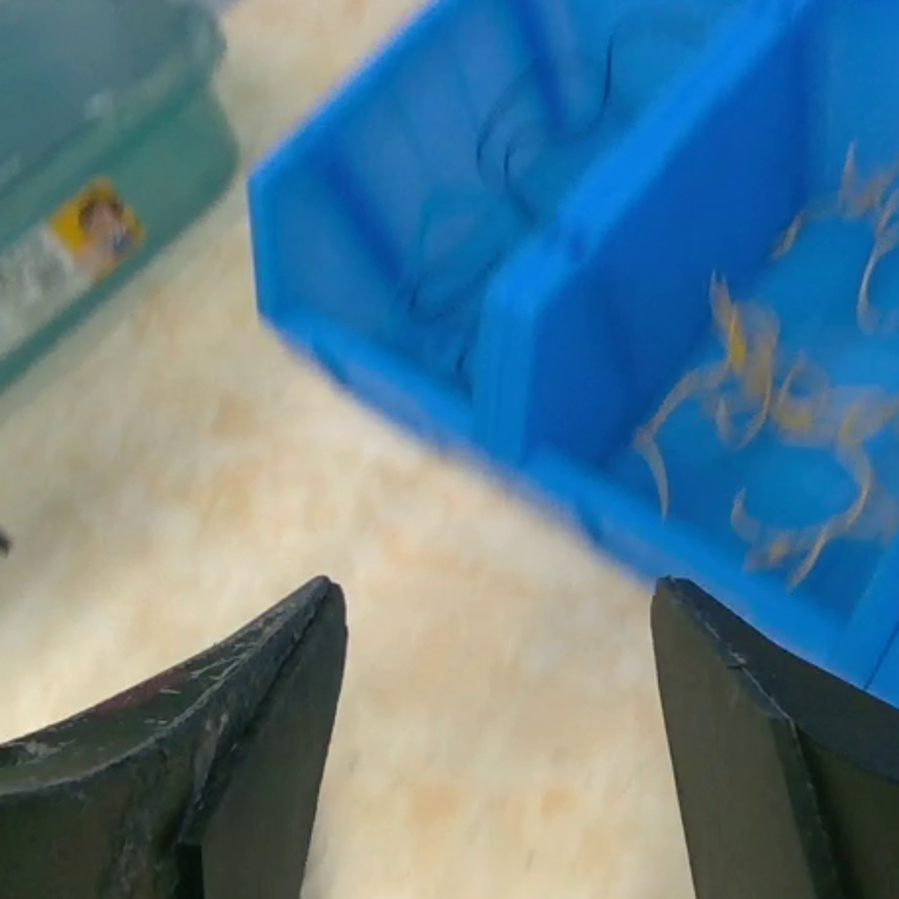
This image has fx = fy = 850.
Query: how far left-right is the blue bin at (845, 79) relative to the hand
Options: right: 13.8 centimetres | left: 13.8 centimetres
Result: right: 13.8 centimetres
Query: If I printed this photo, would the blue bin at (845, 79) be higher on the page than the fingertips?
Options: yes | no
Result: yes
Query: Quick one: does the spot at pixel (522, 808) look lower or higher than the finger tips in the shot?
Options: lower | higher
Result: lower
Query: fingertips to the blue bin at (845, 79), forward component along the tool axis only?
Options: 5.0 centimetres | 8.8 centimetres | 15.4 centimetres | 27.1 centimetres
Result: 27.1 centimetres
